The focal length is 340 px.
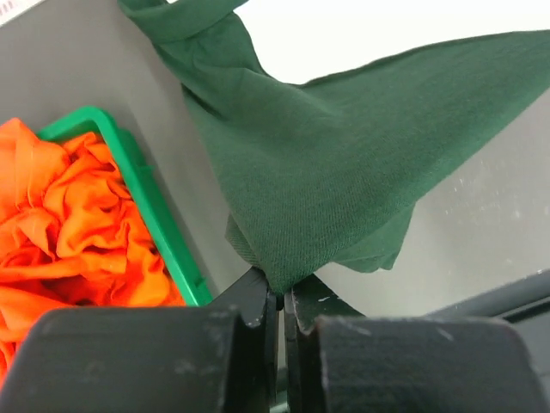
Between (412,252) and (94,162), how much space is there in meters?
0.31

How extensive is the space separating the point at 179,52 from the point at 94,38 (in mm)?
94

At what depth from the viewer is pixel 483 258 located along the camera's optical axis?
329mm

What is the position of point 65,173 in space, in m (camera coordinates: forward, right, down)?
(0.285, -0.183, -0.029)

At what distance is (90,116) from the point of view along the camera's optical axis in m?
0.28

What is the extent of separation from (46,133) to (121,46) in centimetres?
11.4

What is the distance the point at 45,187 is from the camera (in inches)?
11.14

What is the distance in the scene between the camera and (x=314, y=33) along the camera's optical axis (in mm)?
312

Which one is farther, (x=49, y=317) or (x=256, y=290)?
(x=256, y=290)

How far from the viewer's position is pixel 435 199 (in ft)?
1.07

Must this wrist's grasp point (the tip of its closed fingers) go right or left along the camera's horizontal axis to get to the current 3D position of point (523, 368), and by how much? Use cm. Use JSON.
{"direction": "right", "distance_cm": 2.2}

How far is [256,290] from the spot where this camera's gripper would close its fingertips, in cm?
5.9

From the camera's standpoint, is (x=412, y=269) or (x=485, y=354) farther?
(x=412, y=269)

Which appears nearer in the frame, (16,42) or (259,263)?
(259,263)

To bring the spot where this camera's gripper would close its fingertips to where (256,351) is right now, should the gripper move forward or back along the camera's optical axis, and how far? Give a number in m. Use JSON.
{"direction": "back", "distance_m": 0.100}

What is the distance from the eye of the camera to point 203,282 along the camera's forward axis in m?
0.34

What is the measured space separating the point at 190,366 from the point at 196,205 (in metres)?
0.33

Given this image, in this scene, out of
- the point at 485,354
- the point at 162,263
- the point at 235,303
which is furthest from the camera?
the point at 162,263

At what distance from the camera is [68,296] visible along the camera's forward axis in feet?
1.01

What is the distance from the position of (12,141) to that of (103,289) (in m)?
0.15

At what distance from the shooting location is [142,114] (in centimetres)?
33.8

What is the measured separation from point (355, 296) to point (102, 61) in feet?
1.15

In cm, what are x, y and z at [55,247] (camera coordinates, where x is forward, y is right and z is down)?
(27.6, -18.6, 3.3)

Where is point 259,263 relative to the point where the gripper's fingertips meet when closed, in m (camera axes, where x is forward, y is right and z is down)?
(-0.040, -0.008, -0.001)

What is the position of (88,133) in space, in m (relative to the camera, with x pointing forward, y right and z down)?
(0.292, -0.168, -0.064)

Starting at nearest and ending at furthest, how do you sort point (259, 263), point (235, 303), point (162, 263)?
1. point (235, 303)
2. point (259, 263)
3. point (162, 263)

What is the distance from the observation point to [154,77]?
0.33 m
